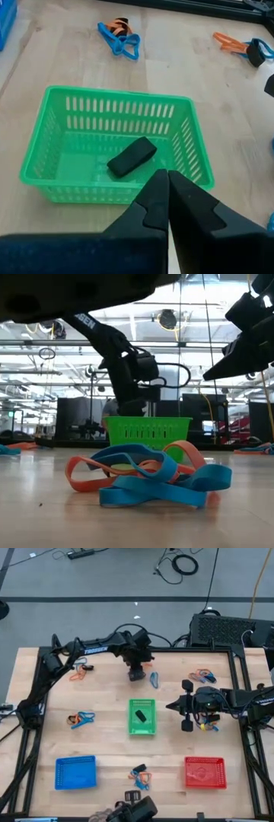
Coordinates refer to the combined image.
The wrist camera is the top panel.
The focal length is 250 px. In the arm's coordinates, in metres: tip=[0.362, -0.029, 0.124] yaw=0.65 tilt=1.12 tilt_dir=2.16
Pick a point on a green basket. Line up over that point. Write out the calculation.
Green basket: at (67, 186)
Where the gripper would land: (135, 267)
Offset right in the picture ≈ -0.058 m
Offset up in the picture ≈ 0.036 m
Picture right, in the arm's axes = (cos(yaw), sin(yaw)) = (cos(0.65), sin(0.65)) = (0.796, 0.605)
Picture up, in the arm's axes = (-sin(yaw), cos(yaw)) = (-0.605, 0.796)
Move = offset right × picture right + offset up × picture up = -0.058 × (0.796, 0.605) + 0.036 × (-0.605, 0.796) = (-0.068, -0.006) m
Target = tip + move = (0.362, -0.029) + (-0.068, -0.006) = (0.294, -0.035) m
Distance to move = √((-0.068)² + (-0.006)²) = 0.068 m
Lined up before the move (within 0.02 m)? 0.068 ≥ 0.02, so no
